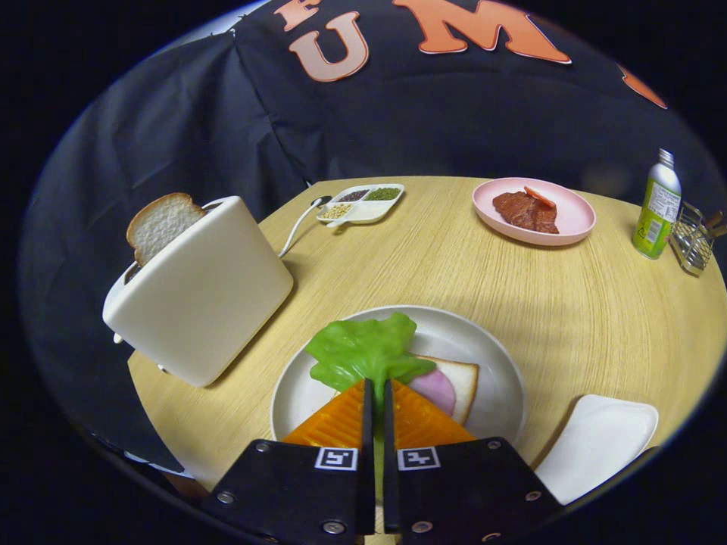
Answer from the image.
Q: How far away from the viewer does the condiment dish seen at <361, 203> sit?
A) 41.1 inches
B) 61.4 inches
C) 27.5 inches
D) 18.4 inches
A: D
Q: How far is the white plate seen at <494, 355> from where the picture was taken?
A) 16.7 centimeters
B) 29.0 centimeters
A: A
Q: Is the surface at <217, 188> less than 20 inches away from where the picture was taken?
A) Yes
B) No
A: B
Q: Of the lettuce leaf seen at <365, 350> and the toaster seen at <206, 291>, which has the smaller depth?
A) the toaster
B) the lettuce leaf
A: B
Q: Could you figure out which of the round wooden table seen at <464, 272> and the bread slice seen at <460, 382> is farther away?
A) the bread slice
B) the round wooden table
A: B
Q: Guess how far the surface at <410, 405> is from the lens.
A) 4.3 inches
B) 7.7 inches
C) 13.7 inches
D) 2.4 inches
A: A
